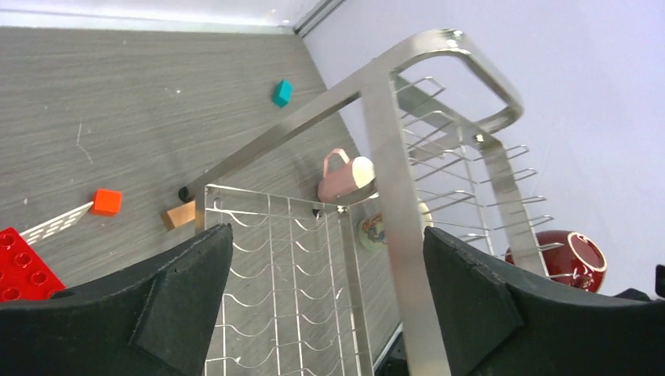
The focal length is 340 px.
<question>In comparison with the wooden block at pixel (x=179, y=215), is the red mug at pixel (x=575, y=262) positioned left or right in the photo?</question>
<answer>right</answer>
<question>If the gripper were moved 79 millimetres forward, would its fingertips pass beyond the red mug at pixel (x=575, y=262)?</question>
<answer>no</answer>
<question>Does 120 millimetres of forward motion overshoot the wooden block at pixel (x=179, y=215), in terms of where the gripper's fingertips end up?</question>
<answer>no</answer>
